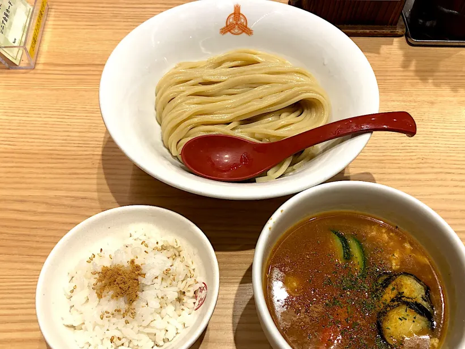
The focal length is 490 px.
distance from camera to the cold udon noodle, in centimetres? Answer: 40 cm
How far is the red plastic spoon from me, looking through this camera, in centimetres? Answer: 36 cm
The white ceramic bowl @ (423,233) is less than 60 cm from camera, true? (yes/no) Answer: Yes
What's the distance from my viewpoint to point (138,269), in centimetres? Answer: 32 cm
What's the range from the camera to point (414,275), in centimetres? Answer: 30 cm
